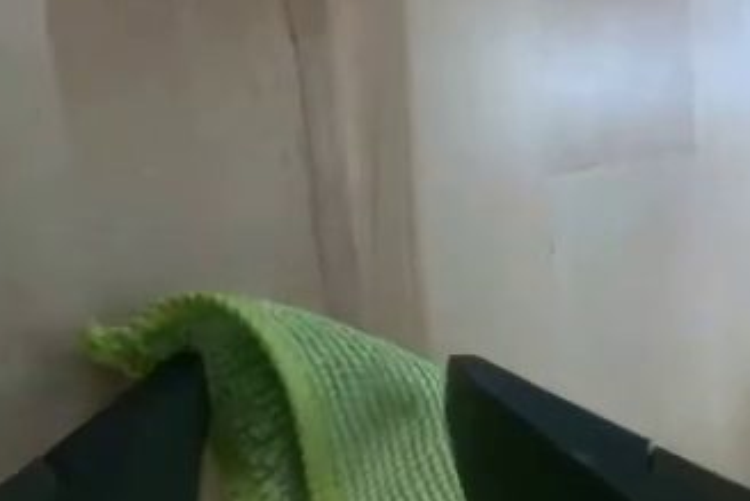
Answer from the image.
- the green cloth near [332, 456] lateral displacement: Left: 0.002 m
- the green cloth near [332, 456] z distance from camera: 0.106 m
